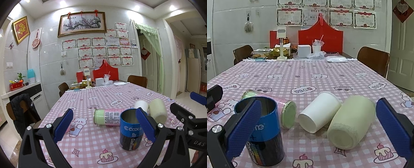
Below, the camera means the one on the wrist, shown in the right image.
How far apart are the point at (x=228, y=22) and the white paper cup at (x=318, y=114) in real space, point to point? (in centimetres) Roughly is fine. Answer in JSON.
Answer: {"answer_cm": 159}
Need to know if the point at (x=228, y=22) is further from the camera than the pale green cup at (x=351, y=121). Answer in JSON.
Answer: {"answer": true}
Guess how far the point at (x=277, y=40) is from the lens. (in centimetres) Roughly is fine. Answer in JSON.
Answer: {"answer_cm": 128}
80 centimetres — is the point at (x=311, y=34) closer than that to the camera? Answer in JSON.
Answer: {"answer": false}
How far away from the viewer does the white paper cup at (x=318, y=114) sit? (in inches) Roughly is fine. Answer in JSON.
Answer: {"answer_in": 12}
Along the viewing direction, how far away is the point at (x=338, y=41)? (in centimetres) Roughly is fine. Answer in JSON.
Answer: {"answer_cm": 127}
